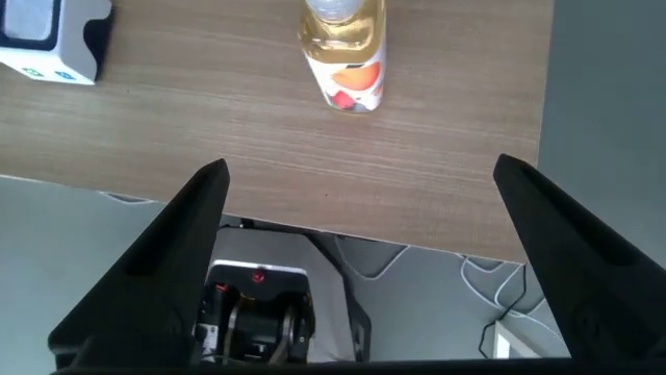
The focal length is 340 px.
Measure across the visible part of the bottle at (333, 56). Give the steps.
True size ~ 6.2 cm
Opposite edges: (306, 56), (385, 56)
Size in the image = 385 - 306 = 79 px
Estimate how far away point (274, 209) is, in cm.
37.5
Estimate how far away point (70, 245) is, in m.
1.218
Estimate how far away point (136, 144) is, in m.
0.406
